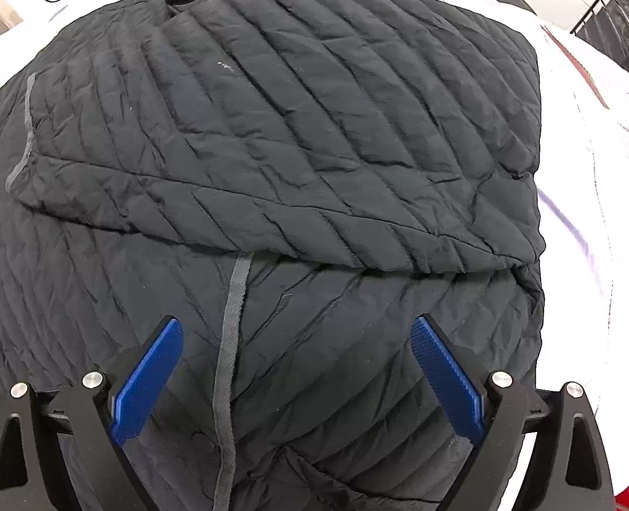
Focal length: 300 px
Which is more close to camera, the surface at (464, 128) or the surface at (478, 406)?
[A] the surface at (478, 406) [B] the surface at (464, 128)
[A] the surface at (478, 406)
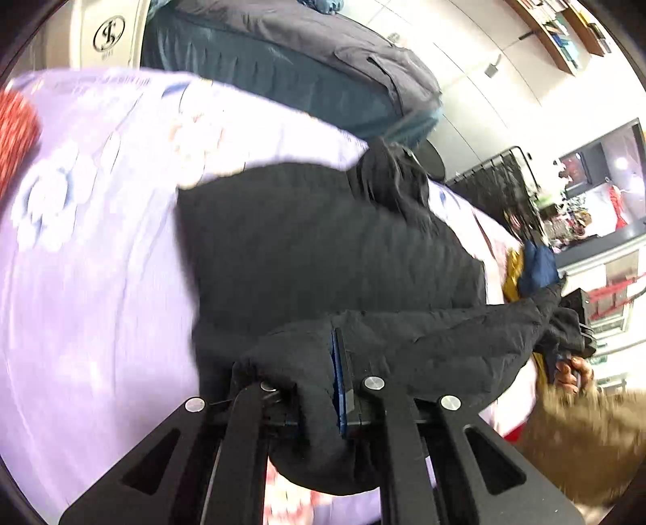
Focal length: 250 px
Which is more close to camera, the surface at (465, 162) or the surface at (340, 66)?
[A] the surface at (465, 162) [B] the surface at (340, 66)
[B] the surface at (340, 66)
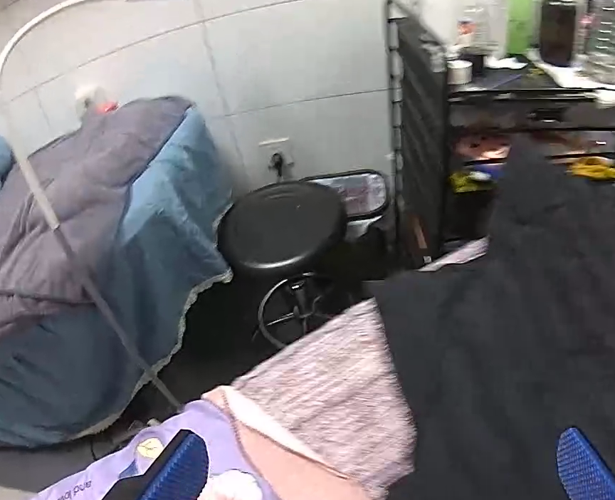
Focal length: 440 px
Which is more close to camera, the surface at (245, 21) or the surface at (361, 224)?
[A] the surface at (245, 21) [B] the surface at (361, 224)
[A] the surface at (245, 21)
